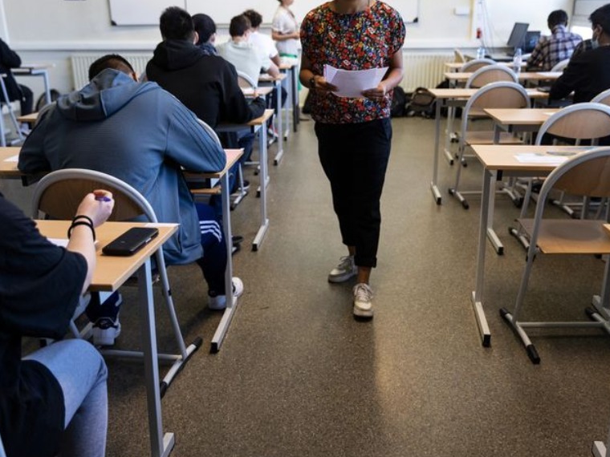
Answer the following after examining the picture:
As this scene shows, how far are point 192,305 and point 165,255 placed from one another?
30.4 inches

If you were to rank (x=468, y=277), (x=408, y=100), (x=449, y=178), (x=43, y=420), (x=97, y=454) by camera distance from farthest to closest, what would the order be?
(x=408, y=100)
(x=449, y=178)
(x=468, y=277)
(x=97, y=454)
(x=43, y=420)

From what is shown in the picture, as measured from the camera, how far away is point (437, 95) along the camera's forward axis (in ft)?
14.5

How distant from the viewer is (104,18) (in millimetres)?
8346

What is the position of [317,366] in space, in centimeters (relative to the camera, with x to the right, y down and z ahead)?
(5, 52, 229)

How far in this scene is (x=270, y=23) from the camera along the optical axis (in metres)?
8.25

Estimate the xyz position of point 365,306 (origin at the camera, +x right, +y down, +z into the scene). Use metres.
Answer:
(0.26, 0.34, 2.63)

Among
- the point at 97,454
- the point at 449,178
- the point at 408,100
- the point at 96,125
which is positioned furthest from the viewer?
the point at 408,100

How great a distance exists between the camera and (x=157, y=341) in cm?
246

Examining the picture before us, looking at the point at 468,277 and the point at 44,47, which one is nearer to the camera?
the point at 468,277

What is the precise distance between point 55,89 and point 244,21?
4.61 metres

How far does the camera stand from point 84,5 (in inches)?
326

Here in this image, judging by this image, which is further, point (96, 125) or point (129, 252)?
point (96, 125)

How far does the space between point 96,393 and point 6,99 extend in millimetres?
5707

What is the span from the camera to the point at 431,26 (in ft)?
27.0

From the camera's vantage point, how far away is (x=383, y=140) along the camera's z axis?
8.40 feet

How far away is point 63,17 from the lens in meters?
8.36

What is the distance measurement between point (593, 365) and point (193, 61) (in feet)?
7.39

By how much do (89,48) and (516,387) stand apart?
26.2ft

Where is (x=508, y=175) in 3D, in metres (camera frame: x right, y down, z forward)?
(0.80, -0.21, 2.39)

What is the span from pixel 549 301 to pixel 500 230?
0.98m

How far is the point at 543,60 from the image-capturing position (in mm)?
6034

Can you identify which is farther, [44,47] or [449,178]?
[44,47]
